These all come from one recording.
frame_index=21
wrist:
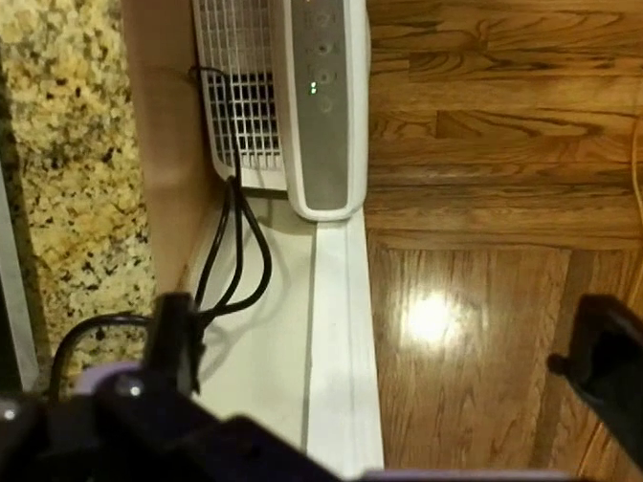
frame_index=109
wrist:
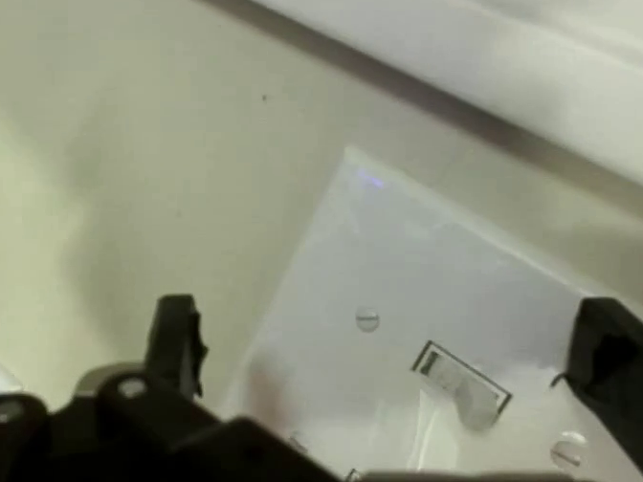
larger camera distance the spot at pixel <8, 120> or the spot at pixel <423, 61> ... the spot at pixel <8, 120>
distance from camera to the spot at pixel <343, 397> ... 0.21m
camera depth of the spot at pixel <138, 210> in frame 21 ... 0.52m
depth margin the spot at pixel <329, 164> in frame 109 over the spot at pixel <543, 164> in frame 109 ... 0.03m
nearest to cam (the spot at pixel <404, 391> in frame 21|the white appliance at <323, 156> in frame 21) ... the white appliance at <323, 156> in frame 21
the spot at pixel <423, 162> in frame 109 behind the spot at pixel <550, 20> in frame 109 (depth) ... 0.03m
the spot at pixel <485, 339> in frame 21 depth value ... 1.72m
